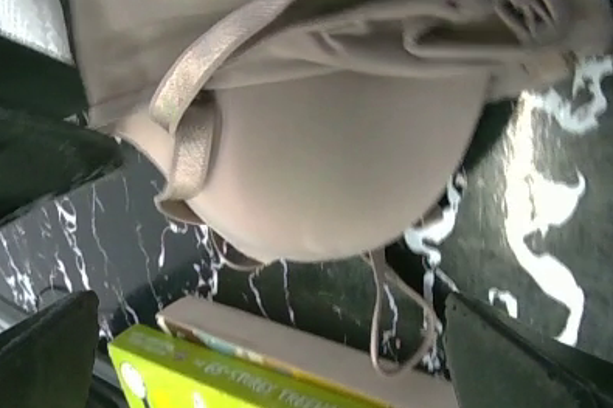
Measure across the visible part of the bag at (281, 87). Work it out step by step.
Physical span ≈ 15.1 cm
Endpoints: (90, 108), (575, 57)
Span in the image = √((575 - 90)² + (108 - 57)²) = 488 px
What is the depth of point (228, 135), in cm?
17.9
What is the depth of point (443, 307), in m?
0.23
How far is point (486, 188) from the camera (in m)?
0.20
